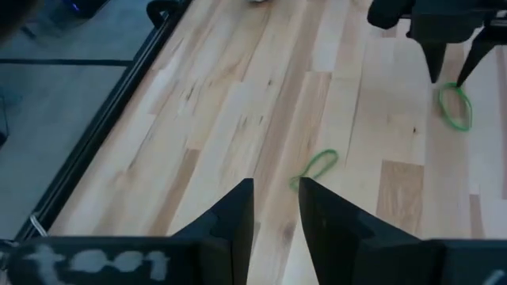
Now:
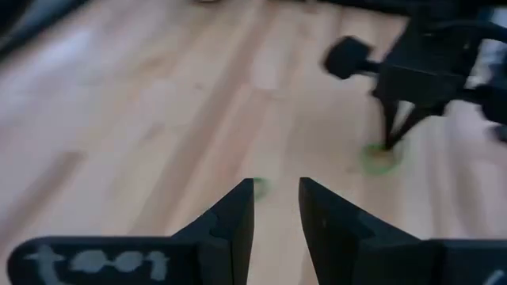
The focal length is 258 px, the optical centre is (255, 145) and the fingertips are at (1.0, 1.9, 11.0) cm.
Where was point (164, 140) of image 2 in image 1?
[251, 131]
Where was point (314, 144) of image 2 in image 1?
[377, 112]
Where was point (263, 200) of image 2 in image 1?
[336, 167]
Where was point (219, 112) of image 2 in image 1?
[290, 101]
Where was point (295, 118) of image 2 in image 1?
[358, 91]
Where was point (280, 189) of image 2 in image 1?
[348, 158]
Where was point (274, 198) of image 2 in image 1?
[344, 166]
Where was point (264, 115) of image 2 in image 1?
[329, 96]
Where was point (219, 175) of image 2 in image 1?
[298, 152]
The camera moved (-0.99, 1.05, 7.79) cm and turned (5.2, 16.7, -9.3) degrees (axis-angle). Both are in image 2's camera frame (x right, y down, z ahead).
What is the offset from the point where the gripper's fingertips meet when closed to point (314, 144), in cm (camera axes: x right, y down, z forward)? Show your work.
In image 1: (377, 112)
Lens distortion: small, but there's too little parallax to triangulate reliably
Estimated depth: about 32.4 cm
Right of the camera = (x - centre x) * depth / focal length = (314 - 255) * 32.4 / 258 = 7.4 cm
Down from the camera = (y - centre y) * depth / focal length = (144 - 145) * 32.4 / 258 = -0.1 cm
Offset = (right, down, depth) - fingertips = (7.4, -0.1, 32.4) - (1.0, 1.9, 11.0) = (6.4, -2.0, 21.4) cm
Between the fingers? no
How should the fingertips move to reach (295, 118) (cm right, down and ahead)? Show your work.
In image 1: (358, 91)
Lens distortion: small
Without the rotation = (358, 91) rotated by (-5.2, -16.7, 9.3) degrees = (282, 128)
Parallax in x = 282 - 295 = -13 px
Pixels from centre = 282 - 255 = 27 px
Depth = (focal length * move right - pixels from centre * move ahead) / parallax = (258 * (-0.99) - 27 * 7.79) / (-13) = (-255.42 - 210.33) / (-13) = -465.75 / (-13) = 35.8 cm
Right of the camera = (x - centre x) * depth / focal length = (295 - 255) * 35.8 / 258 = 5.6 cm
Down from the camera = (y - centre y) * depth / focal length = (118 - 145) * 35.8 / 258 = -3.7 cm
Offset = (right, down, depth) - fingertips = (5.6, -3.7, 35.8) - (1.0, 1.9, 11.0) = (4.6, -5.6, 24.8) cm
Between the fingers? no
